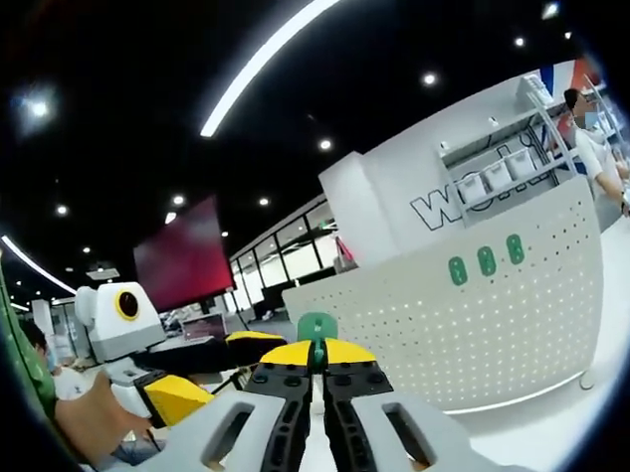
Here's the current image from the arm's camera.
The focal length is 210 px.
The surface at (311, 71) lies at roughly 1.77 metres from the camera.
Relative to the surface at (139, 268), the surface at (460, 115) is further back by 1.18 metres.
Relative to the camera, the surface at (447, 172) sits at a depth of 1.65 metres.
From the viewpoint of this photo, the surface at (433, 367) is 0.29 metres away.
